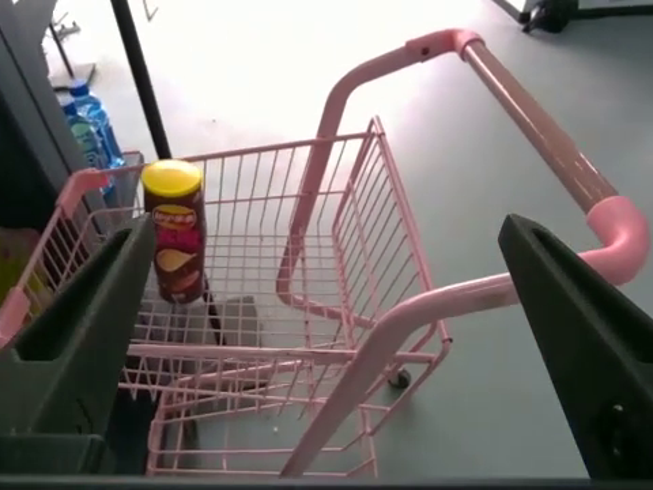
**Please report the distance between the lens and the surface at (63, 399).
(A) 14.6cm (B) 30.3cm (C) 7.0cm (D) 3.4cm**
C

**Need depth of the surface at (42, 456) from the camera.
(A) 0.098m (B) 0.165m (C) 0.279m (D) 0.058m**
D

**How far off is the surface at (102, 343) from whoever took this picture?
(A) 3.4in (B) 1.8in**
A

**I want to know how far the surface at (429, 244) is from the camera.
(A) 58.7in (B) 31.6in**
A

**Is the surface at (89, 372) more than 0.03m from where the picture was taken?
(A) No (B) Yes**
B

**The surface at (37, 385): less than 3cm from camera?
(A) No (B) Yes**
A

